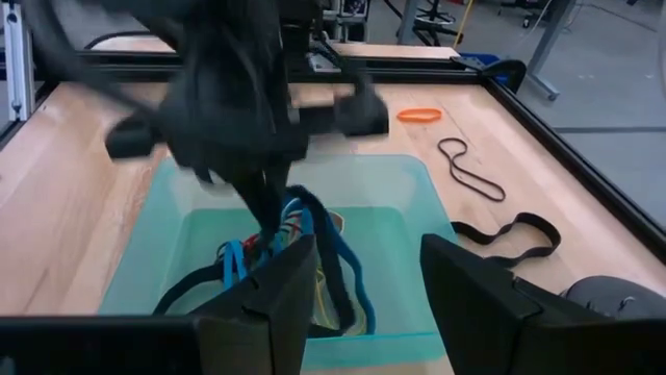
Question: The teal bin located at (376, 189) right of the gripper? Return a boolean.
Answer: true

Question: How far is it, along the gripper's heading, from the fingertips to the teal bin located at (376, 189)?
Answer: 24.4 cm

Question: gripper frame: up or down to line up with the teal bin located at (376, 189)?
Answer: down

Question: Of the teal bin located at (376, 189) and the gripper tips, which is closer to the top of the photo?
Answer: the teal bin located at (376, 189)

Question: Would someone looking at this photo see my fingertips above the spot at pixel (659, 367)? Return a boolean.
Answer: true

